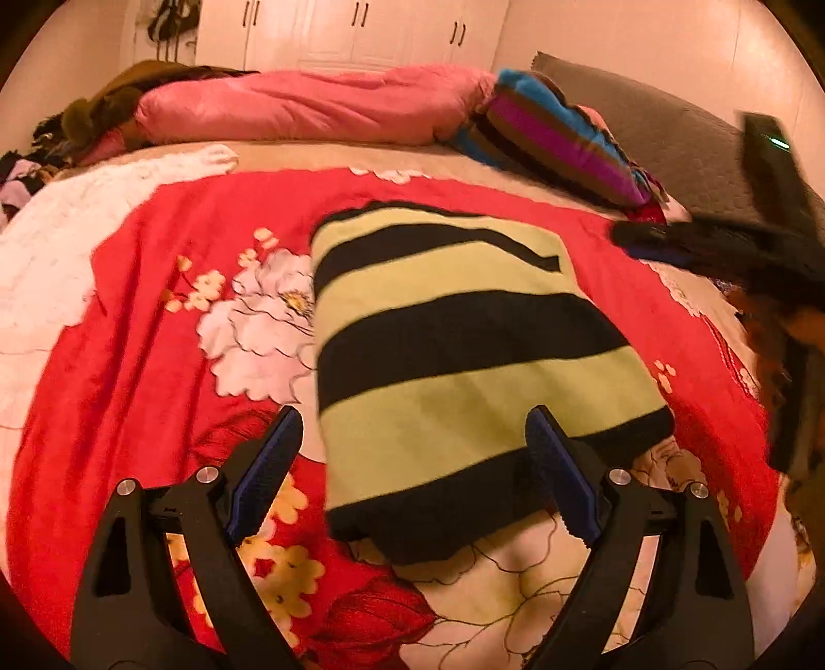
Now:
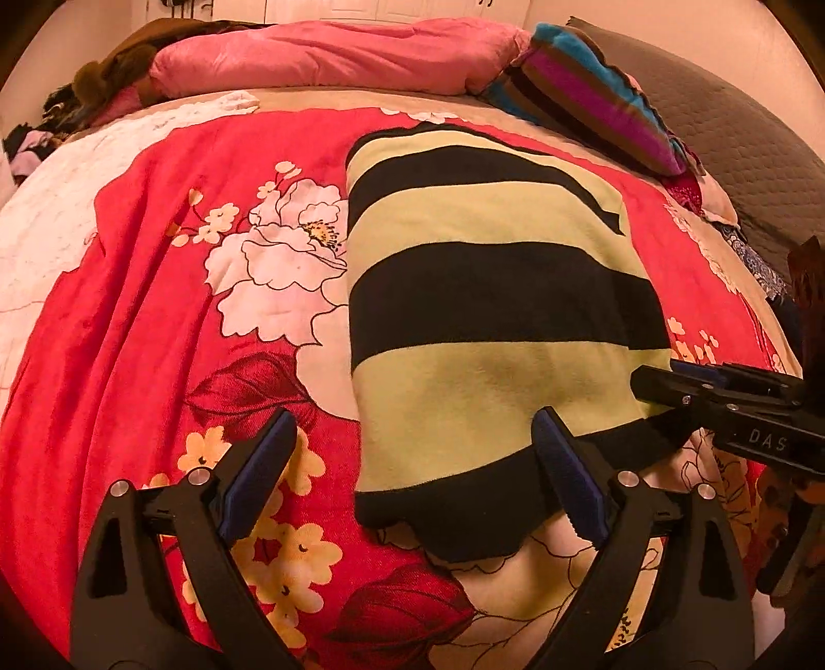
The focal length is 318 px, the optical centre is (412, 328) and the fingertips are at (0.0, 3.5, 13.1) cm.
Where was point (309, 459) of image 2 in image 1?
[294, 495]
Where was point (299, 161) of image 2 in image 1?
[275, 228]
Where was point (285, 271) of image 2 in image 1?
[267, 339]
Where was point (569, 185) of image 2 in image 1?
[500, 242]
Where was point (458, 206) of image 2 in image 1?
[409, 274]
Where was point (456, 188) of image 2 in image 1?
[404, 259]
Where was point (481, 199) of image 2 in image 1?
[429, 265]
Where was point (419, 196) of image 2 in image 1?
[373, 270]
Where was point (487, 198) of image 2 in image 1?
[433, 264]
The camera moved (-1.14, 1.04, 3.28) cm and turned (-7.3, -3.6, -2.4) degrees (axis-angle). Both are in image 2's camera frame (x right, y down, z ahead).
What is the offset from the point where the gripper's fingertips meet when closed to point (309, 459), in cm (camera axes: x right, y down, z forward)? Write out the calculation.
Same point in image 1: (294, 495)
Lens distortion: too large to triangulate
Estimated depth: about 11.7 cm
Right of the camera: about -4.2 cm
Down from the camera: about 5.4 cm
From the fingertips = (right, down, depth) - fingertips = (-4.2, 5.4, 11.7) - (0.0, 3.5, 13.1) = (-4.2, 1.9, -1.4) cm
Between the fingers? maybe
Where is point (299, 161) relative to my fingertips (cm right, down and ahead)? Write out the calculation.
Same point in image 1: (275, 228)
Lens distortion: too large to triangulate
Estimated depth: about 24.9 cm
Right of the camera: about -10.4 cm
Down from the camera: about -15.4 cm
From the fingertips = (right, down, depth) - fingertips = (-10.4, -15.4, 24.9) - (0.0, 3.5, 13.1) = (-10.4, -18.9, 11.8) cm
Between the fingers? no
